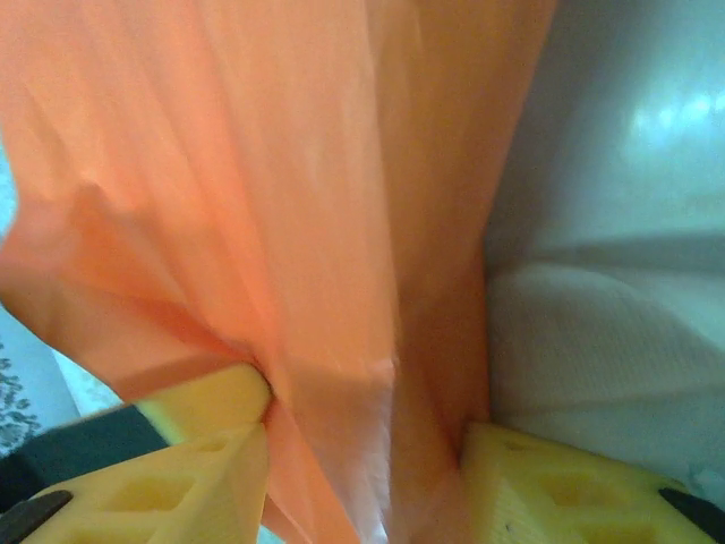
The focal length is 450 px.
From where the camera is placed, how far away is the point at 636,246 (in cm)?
6.2

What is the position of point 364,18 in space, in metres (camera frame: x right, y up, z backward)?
(0.000, 0.036, -0.062)

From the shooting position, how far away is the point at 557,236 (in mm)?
69

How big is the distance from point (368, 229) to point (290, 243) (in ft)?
0.076

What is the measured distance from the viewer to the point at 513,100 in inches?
2.63

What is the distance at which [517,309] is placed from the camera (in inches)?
3.10

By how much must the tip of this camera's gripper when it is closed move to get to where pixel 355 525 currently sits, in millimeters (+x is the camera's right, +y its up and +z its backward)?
(-2, -24, -13)

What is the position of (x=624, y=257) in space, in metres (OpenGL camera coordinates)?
(0.038, 0.003, -0.064)

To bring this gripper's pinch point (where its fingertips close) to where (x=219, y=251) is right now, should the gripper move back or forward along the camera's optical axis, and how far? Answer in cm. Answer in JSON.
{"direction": "forward", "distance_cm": 4.1}

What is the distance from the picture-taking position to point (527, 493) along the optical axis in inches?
2.51

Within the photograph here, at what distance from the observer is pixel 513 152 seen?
70 millimetres

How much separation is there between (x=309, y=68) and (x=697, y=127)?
2.17 inches

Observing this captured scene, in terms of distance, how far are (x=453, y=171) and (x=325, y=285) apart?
3.4 centimetres

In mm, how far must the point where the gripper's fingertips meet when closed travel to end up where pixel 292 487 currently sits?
53

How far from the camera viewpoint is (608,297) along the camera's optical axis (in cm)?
6.7

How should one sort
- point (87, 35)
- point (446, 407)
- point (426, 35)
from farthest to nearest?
point (87, 35), point (446, 407), point (426, 35)

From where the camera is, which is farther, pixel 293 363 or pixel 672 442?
pixel 293 363

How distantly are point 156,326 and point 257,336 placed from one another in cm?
4.9

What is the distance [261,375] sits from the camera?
14.8 centimetres

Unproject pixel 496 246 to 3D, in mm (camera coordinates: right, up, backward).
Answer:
(23, 5, -77)

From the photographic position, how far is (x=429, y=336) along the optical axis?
82 mm

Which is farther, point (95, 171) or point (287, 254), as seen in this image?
point (95, 171)

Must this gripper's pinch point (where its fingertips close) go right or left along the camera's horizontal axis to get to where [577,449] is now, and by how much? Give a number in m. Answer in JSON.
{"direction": "right", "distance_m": 0.037}

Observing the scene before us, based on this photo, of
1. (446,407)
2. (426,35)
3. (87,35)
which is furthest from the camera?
(87,35)

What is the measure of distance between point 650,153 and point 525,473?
0.162 ft

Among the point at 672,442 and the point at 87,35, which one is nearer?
the point at 672,442

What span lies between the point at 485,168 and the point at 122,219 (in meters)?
0.143
